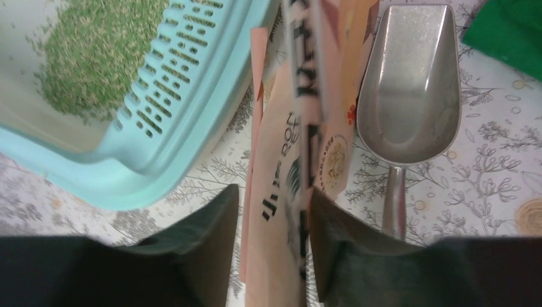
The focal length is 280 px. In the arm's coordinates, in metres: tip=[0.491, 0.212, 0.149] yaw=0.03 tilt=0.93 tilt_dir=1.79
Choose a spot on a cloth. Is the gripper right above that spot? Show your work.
Cloth: pixel (503, 33)
Where the gripper would land: (272, 190)
Error right in the image ≈ 0.170 m
Error up in the image ≈ 0.124 m
Image right, in the arm's axes = (cos(yaw), sin(yaw)) = (cos(0.03), sin(0.03)) = (1.000, 0.030)
Image up, in the arm's axes = (-sin(yaw), cos(yaw)) = (-0.030, 1.000)
Move = error right × image right + error up × image up = 0.170 × (1.000, 0.030) + 0.124 × (-0.030, 1.000) = (0.166, 0.129) m
Target = tip + move = (0.491, 0.212) + (0.166, 0.129) = (0.657, 0.341) m
Distance to move = √(0.166² + 0.129²) = 0.210 m
Lined up (within 0.02 m)? 0.210 ≥ 0.02, so no
